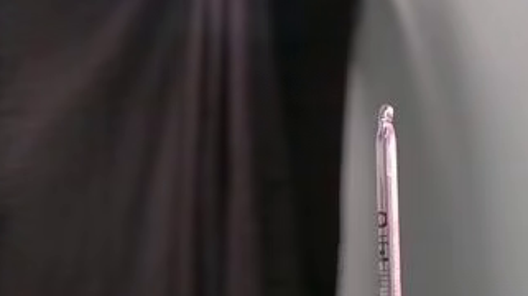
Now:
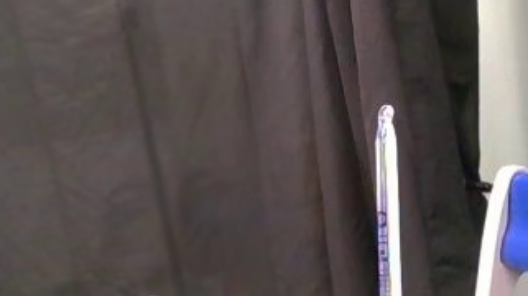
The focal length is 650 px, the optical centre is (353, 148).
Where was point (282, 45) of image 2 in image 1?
[151, 270]
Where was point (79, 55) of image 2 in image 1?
out of view
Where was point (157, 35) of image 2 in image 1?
[21, 245]
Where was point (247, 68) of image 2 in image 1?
[111, 288]
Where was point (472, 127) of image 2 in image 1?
out of view
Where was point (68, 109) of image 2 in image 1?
out of view
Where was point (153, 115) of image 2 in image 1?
out of view
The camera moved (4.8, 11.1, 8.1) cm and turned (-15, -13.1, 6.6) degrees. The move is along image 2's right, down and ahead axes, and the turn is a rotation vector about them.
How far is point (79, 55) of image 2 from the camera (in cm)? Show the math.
In image 1: out of view, so can't triangulate
Depth ≈ 114.4 cm
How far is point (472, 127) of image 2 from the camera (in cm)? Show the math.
In image 1: out of view, so can't triangulate
Depth ≈ 117.9 cm
